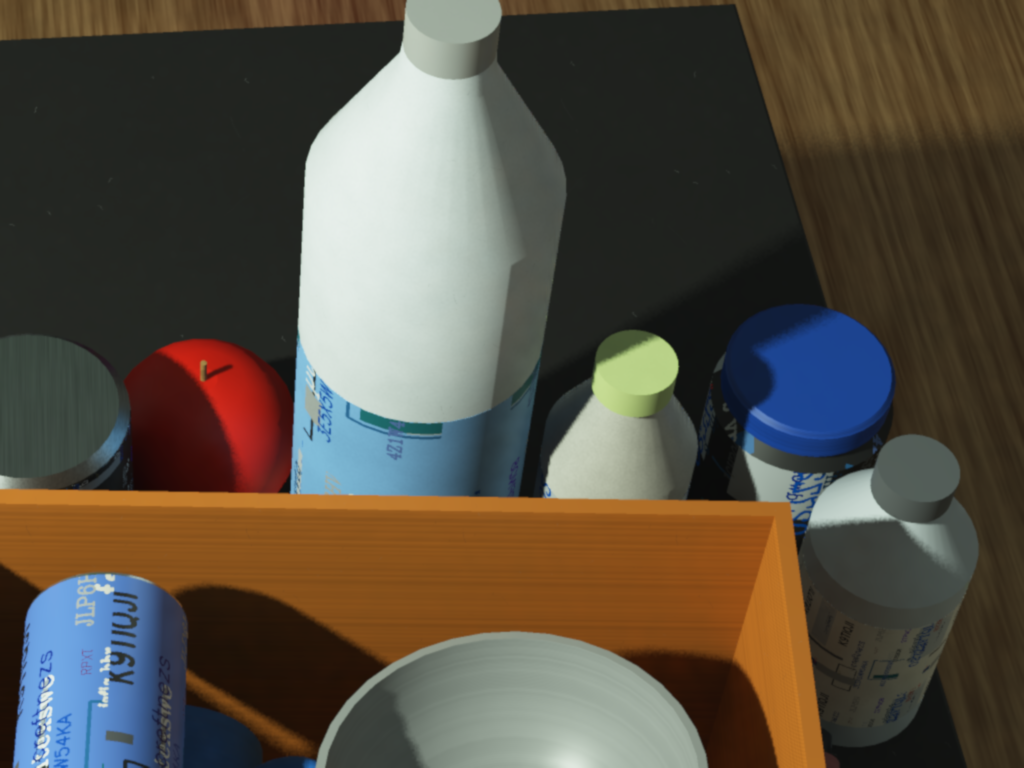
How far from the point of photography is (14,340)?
38.98 inches

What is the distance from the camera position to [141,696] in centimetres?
83.5

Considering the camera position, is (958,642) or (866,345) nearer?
(866,345)

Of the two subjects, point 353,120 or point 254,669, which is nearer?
point 353,120

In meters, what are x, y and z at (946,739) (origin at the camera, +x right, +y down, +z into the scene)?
(0.171, 0.140, 1.049)

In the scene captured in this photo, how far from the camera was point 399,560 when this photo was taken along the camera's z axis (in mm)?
909

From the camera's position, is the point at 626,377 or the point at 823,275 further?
the point at 823,275

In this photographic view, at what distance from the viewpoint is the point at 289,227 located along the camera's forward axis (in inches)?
46.57

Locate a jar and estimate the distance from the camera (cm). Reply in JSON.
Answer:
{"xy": [793, 410], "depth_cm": 100.3}

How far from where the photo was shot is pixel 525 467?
3.651 feet

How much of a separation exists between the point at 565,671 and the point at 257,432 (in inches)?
7.86

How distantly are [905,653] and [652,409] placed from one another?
0.448 ft

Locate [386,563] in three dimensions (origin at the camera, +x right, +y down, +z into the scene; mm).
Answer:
(-43, 61, 910)

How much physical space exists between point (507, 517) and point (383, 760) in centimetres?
9.1

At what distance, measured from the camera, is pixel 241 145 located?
1.211 meters

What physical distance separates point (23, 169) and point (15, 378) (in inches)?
9.18

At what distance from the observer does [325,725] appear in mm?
992

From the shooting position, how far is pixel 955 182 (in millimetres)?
2143
